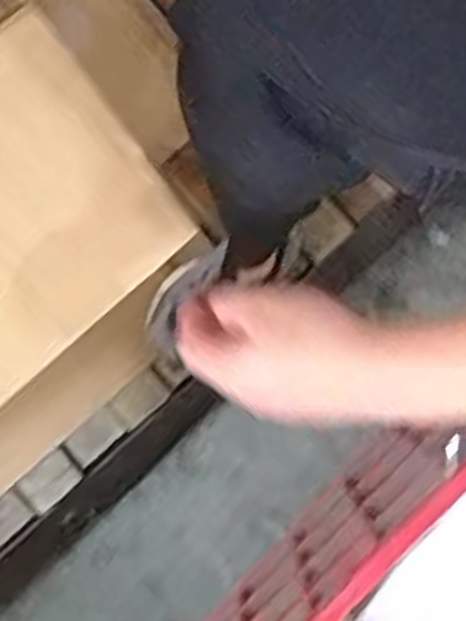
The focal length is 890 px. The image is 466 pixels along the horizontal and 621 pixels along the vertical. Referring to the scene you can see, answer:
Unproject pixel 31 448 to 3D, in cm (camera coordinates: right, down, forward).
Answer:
(-32.8, 21.7, 148.3)

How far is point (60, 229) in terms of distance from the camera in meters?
0.63

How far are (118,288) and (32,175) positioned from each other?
137 mm

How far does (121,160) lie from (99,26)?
794 millimetres

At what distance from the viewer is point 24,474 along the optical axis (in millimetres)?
1482

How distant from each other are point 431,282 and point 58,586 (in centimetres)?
107.5

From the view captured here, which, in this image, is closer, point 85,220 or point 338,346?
point 338,346

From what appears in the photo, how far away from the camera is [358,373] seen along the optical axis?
503mm

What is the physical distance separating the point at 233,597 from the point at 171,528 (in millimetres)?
878

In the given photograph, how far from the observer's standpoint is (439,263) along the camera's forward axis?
2.11 meters

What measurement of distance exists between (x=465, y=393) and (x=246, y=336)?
122mm

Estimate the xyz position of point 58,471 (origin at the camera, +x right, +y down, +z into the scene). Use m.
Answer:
(-0.284, 0.254, 1.497)

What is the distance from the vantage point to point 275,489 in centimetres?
211.3

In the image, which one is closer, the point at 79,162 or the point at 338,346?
the point at 338,346

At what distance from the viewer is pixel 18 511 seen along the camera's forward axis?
149.8 cm

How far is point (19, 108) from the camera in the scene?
561mm

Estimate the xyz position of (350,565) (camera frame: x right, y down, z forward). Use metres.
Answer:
(0.120, 0.258, 0.994)

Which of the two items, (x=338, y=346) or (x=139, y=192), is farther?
(x=139, y=192)

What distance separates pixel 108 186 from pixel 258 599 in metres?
0.68

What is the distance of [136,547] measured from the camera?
2078 millimetres

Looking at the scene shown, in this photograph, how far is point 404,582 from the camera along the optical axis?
1.00 m
